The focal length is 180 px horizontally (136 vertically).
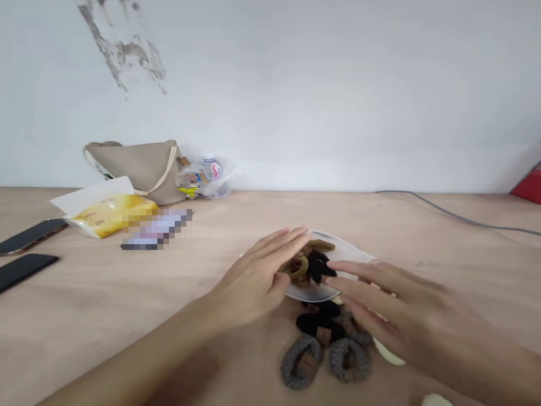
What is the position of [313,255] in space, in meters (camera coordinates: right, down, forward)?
(0.055, 0.089, 0.226)

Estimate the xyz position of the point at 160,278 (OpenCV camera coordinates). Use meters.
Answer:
(-0.180, 0.165, 0.297)

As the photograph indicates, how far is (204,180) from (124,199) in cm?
20.7

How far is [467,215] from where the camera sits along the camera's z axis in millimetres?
448

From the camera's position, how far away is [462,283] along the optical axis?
246 mm

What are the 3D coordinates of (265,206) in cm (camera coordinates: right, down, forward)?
(-1.3, 1.1, 48.4)

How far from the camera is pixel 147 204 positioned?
0.48 meters

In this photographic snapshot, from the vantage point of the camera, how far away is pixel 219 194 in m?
0.58

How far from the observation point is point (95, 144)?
486mm

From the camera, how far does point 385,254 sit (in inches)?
12.33

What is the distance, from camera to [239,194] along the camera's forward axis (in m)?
0.60

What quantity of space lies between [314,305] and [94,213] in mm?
502

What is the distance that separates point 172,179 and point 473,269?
677mm

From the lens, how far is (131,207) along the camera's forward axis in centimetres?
44.0

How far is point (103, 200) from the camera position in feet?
1.43

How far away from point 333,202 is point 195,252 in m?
0.37
